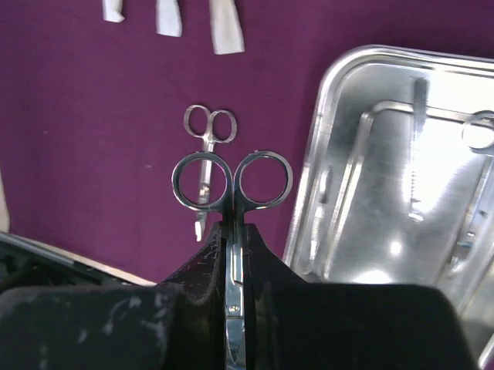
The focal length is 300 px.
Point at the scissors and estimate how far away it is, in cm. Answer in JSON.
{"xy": [208, 138], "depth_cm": 27.2}
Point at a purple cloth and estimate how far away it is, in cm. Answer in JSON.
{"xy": [96, 92], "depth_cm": 29.5}
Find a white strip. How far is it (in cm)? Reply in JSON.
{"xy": [225, 25], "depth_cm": 23.4}
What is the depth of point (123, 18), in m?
0.259
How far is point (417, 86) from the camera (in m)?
0.208
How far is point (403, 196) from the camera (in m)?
0.237
